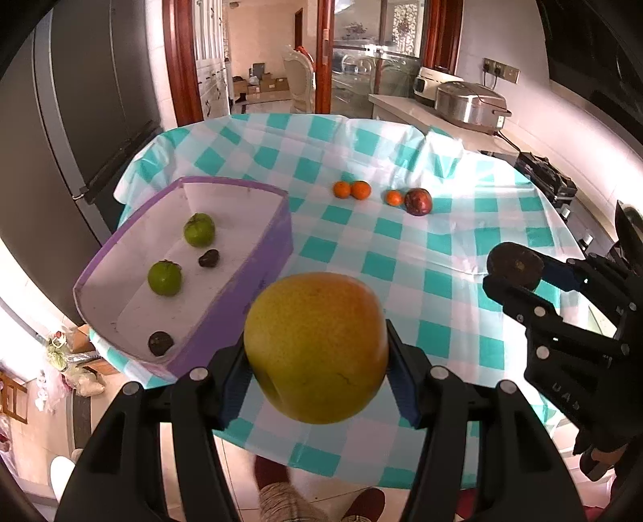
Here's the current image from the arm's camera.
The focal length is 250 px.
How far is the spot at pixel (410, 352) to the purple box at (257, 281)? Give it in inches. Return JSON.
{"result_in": 10.5}
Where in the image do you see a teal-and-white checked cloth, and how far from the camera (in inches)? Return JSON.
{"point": [402, 249], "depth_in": 18.1}
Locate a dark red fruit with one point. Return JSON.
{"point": [418, 202]}
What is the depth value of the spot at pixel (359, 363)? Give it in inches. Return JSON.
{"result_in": 2.8}
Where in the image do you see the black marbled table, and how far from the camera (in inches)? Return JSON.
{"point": null, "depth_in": null}
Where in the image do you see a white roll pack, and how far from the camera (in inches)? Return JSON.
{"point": null, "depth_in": null}
